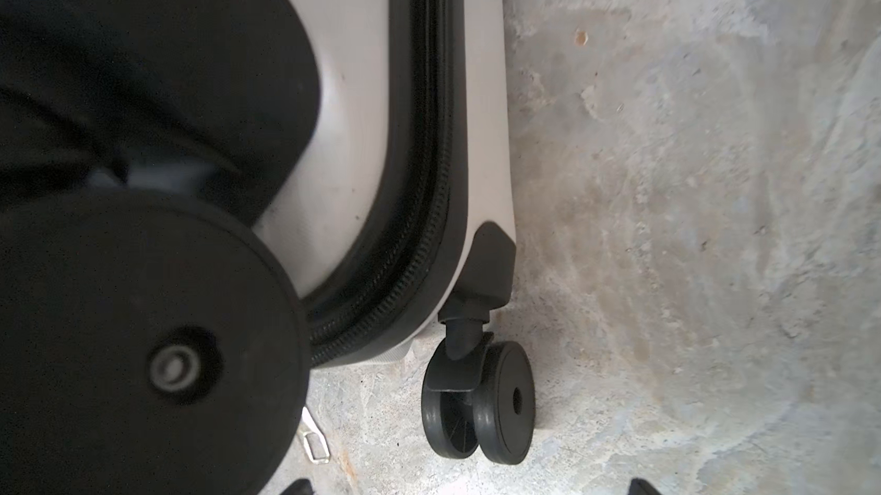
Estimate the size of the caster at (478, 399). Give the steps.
Physical span ~ 6.2 cm
Opposite edges: (473, 452), (486, 332)
Span in pixels = sqrt((486 - 473)**2 + (452 - 332)**2) = 121 px
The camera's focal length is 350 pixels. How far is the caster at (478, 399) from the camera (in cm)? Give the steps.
Distance = focal length * physical span / span in pixels = 350 * 6.2 / 121 = 17.9 cm
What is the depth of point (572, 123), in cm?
21.4
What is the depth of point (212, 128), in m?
0.073
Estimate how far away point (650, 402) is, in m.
0.178
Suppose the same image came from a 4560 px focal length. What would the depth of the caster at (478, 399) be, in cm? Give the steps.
Distance = focal length * physical span / span in pixels = 4560 * 6.2 / 121 = 233.7 cm
